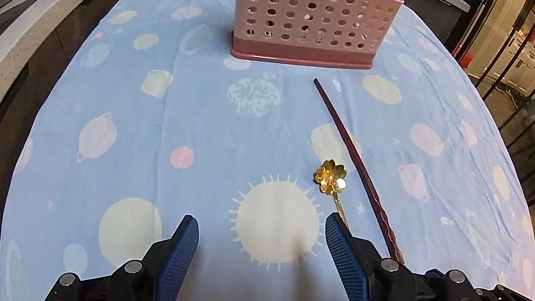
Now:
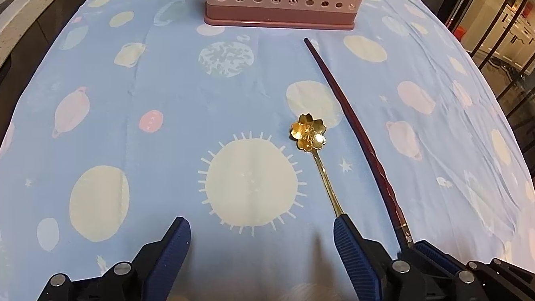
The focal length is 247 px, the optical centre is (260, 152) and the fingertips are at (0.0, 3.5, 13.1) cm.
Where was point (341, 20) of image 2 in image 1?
[361, 60]
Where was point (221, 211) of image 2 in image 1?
[251, 248]
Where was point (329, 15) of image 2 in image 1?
[350, 55]
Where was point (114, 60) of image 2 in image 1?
[140, 88]
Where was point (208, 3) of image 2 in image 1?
[236, 36]
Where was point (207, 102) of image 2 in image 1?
[236, 141]
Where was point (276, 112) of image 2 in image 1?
[301, 155]
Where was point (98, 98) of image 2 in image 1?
[125, 126]
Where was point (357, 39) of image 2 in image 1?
[375, 79]
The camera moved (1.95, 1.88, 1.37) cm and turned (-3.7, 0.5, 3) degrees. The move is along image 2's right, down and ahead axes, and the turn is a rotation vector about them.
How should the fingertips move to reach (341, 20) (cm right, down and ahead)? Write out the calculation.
In image 1: (361, 60)
Lens distortion: too large to triangulate
Estimated depth: about 25.4 cm
Right of the camera: about 9.7 cm
Down from the camera: about -15.8 cm
From the fingertips = (right, down, depth) - fingertips = (9.7, -15.8, 25.4) - (0.0, 3.5, 13.1) = (9.7, -19.3, 12.3) cm
Is that point where the fingertips would close? no
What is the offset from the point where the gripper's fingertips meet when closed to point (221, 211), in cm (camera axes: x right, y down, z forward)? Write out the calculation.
In image 1: (251, 248)
Lens distortion: small
With the camera's turn undone = (251, 248) rotated by (3.7, -0.5, -3) degrees = (254, 230)
Shift in x = 254 - 221 = 33 px
Pixels from centre = 254 - 260 = -6 px
Depth = (focal length * move right - pixels from centre * move ahead) / shift = (247 * 1.95 - (-6) * 1.37) / 33 = (481.65 - (-8.22)) / 33 = 489.87 / 33 = 14.8 cm
Right of the camera = (x - centre x) * depth / focal length = (221 - 260) * 14.8 / 247 = -2.3 cm
Down from the camera = (y - centre y) * depth / focal length = (211 - 152) * 14.8 / 247 = 3.5 cm
From the fingertips = (right, down, depth) - fingertips = (-2.3, 3.5, 14.8) - (0.0, 3.5, 13.1) = (-2.3, 0.0, 1.7) cm
Is that point where the fingertips would close? no
